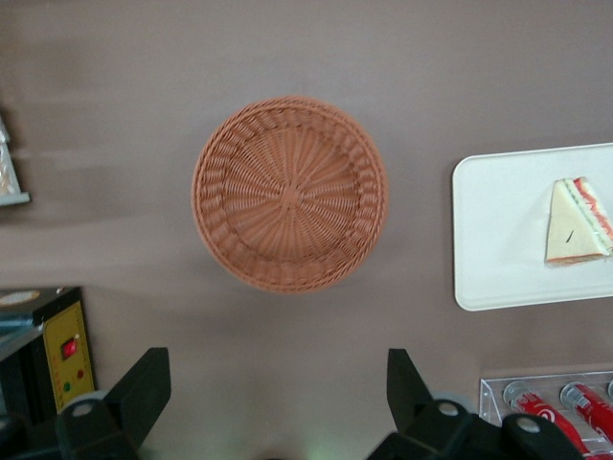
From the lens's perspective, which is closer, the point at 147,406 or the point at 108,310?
the point at 147,406

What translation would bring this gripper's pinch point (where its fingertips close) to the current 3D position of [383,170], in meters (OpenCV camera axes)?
(0.121, -0.148, 0.382)

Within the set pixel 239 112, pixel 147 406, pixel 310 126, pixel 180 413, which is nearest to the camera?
pixel 147 406

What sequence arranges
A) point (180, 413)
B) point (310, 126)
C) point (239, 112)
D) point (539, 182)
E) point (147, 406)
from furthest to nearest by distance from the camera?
point (180, 413)
point (539, 182)
point (310, 126)
point (239, 112)
point (147, 406)

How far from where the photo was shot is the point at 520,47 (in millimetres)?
575

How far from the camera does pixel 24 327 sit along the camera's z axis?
19.70 inches

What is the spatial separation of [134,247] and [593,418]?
825 mm

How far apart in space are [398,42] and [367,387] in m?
0.586

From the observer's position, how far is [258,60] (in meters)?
0.568

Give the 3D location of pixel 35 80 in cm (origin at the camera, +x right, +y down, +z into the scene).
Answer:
(-41.7, -23.7, 56.4)

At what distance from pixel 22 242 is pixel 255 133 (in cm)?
42.8

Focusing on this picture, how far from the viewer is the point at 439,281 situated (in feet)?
2.108

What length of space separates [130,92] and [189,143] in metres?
0.115

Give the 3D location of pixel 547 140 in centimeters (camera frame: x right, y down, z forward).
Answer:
(38.9, -15.5, 60.3)

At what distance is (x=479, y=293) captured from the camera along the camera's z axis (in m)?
0.648

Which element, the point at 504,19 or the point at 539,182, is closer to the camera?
the point at 504,19

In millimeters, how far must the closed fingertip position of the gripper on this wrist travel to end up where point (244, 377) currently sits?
552

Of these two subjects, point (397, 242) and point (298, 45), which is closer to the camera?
point (298, 45)

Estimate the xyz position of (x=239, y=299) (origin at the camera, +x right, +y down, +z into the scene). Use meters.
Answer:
(-0.119, 0.111, 0.638)

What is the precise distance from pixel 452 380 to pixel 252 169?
521mm

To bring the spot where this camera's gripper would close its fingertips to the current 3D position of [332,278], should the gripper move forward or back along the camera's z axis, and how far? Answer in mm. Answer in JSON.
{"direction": "forward", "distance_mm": 418}

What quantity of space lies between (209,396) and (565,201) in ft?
2.307

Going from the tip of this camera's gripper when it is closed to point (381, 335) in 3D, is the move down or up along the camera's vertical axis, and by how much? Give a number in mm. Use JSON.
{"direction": "down", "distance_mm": 127}

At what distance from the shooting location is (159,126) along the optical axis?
58.1 centimetres

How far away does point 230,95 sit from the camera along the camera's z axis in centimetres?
57.6

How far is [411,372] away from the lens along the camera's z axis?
12.6 cm

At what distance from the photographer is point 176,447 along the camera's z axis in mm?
688
